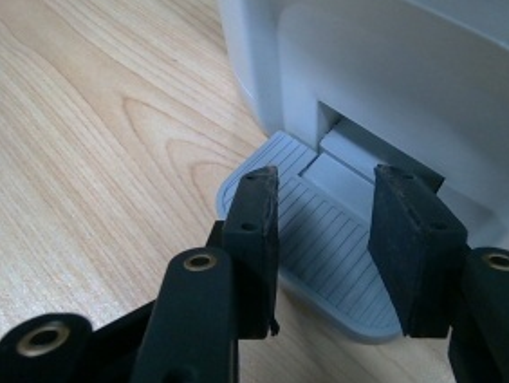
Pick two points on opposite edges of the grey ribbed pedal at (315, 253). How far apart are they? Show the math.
Actual span ≈ 2.8 cm
Edge pixels: (286, 283), (355, 214)
Apparent span = √((355 − 286)² + (283 − 214)²) = 98 px
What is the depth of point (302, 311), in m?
0.112
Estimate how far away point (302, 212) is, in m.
0.108
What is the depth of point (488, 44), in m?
0.063
